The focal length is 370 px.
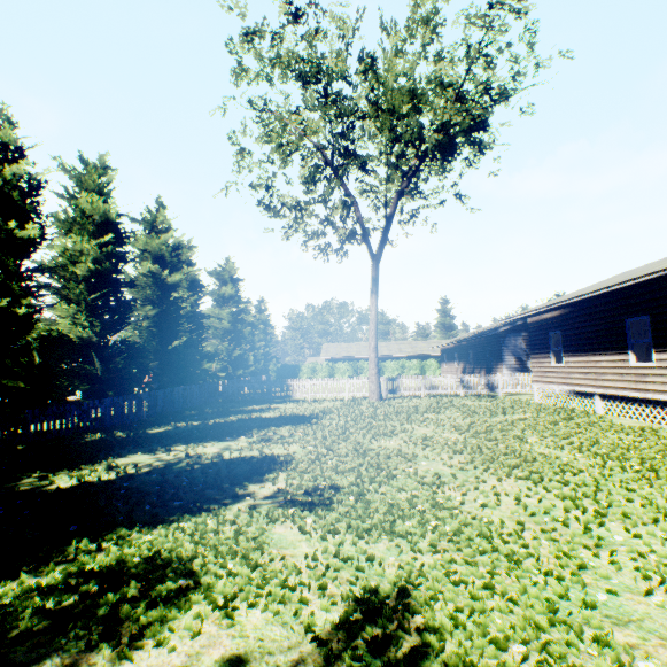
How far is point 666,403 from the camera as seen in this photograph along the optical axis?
10999 mm

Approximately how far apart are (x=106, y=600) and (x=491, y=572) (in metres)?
3.72

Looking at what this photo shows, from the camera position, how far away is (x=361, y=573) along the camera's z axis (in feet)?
12.7

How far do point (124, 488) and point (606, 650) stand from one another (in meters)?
7.14

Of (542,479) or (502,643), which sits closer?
(502,643)

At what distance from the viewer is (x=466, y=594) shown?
11.4 ft

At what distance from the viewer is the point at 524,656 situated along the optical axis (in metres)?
2.67

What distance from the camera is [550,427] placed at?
11.4 m

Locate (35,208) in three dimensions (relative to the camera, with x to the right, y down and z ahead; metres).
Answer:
(-10.57, -4.42, 13.11)

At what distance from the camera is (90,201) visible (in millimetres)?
16580

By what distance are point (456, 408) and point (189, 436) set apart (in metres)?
11.6

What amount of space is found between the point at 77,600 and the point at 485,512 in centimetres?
495

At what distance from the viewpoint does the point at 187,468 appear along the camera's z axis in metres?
8.00

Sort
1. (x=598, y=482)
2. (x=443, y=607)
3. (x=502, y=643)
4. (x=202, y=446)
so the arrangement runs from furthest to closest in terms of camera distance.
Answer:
(x=202, y=446)
(x=598, y=482)
(x=443, y=607)
(x=502, y=643)

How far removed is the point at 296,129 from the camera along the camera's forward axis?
21.1m

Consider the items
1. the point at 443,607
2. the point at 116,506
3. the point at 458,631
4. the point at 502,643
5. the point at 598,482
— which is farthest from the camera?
the point at 598,482

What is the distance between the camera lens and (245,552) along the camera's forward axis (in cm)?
421

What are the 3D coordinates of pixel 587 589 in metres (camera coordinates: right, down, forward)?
(2.40, 2.42, 3.47)

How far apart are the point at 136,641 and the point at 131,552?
159 cm

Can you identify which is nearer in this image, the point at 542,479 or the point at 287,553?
the point at 287,553

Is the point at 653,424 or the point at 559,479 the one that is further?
the point at 653,424

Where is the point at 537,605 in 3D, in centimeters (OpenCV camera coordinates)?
(175, 234, 315)

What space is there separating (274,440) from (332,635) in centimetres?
824
